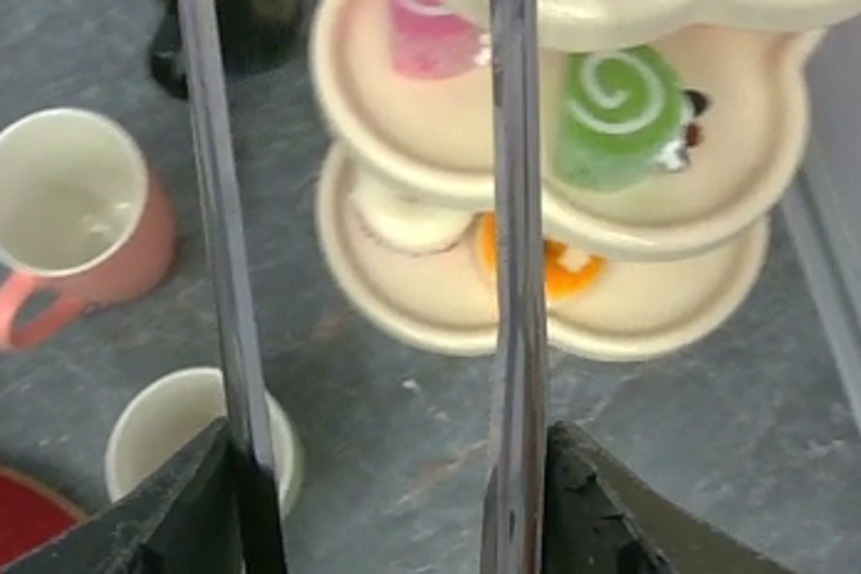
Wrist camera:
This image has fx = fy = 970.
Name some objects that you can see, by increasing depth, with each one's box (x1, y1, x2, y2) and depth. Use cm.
orange toy: [475, 213, 606, 302]; 51.1 cm
white tiered tray: [317, 146, 769, 361]; 53.7 cm

